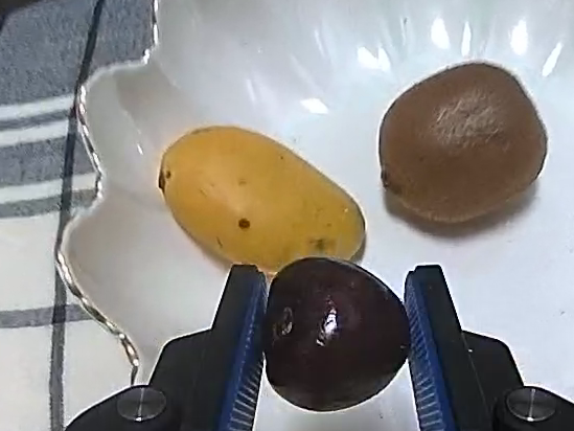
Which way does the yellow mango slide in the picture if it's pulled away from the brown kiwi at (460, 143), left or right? Left
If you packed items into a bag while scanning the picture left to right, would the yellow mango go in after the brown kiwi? No
